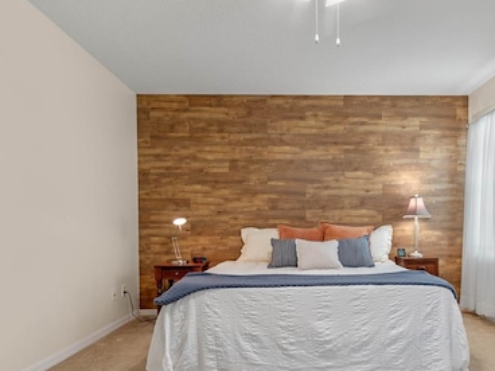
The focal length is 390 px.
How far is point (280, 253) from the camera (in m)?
3.727
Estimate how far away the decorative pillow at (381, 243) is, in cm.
415.6
